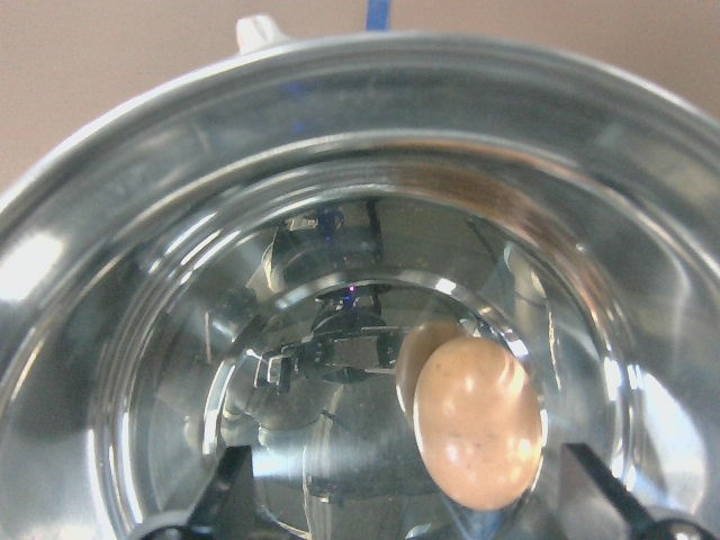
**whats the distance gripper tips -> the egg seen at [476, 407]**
0.028 metres

